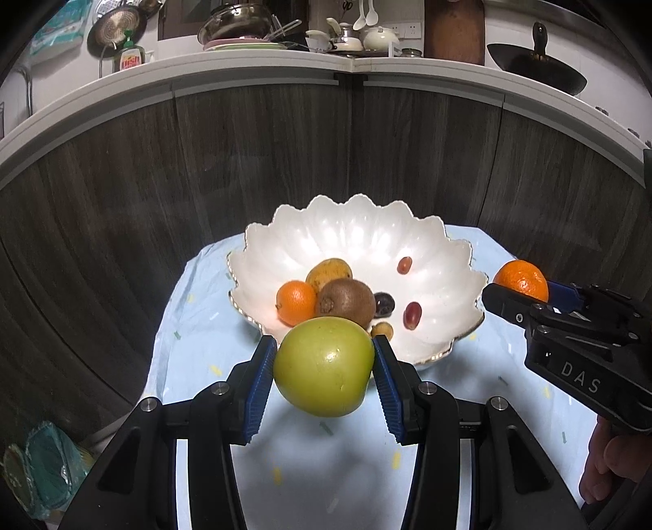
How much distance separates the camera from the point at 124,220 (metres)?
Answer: Roughly 0.321 m.
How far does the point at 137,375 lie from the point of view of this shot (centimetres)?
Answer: Close to 46.0 cm.
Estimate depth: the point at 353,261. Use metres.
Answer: 0.350 m or so.
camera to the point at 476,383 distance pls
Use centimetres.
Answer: That's 20.6 cm.
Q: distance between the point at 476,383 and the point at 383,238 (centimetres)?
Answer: Estimated: 23.7 cm.
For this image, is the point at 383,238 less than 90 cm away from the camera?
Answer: yes
